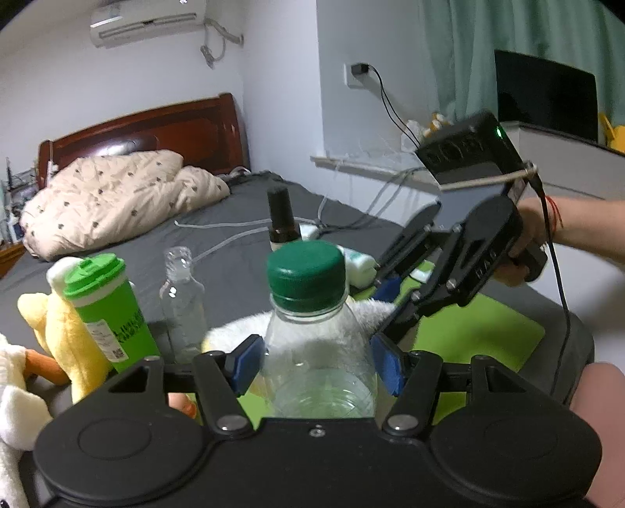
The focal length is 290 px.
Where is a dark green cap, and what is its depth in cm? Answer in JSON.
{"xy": [307, 270], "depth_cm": 10.6}
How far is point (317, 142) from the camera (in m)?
1.086
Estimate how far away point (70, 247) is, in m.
0.734
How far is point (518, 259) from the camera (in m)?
0.226
